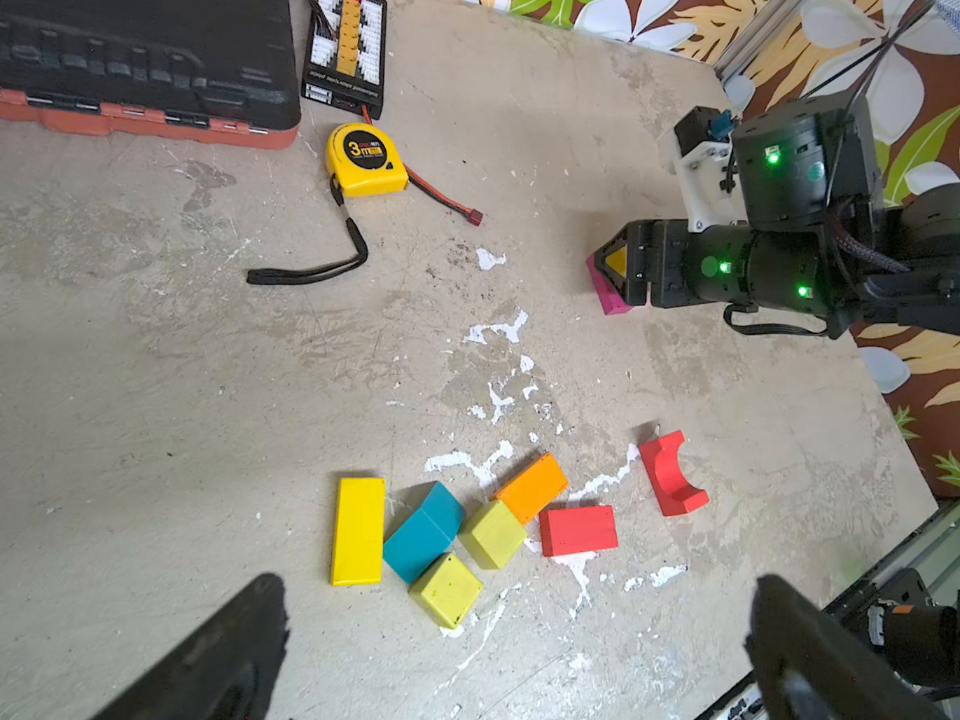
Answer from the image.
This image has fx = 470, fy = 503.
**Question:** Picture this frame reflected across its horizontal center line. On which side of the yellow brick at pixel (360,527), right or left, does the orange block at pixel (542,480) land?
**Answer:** Right

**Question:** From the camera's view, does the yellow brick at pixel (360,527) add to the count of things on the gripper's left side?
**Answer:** Yes

